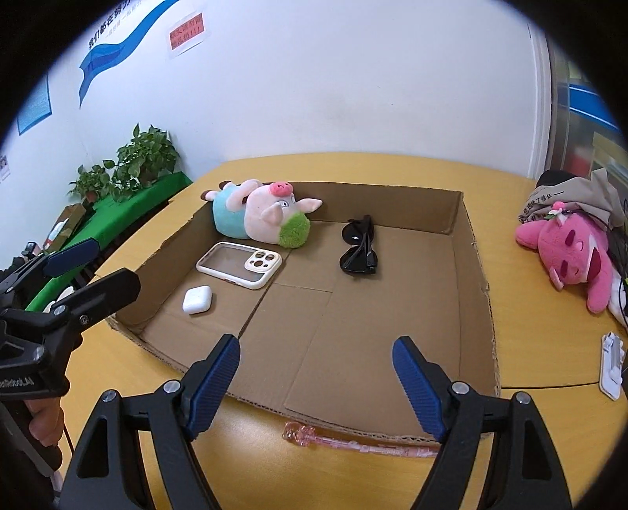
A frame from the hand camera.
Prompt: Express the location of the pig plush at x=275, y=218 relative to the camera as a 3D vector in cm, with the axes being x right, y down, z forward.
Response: (-5.5, -7.4, 32.7)

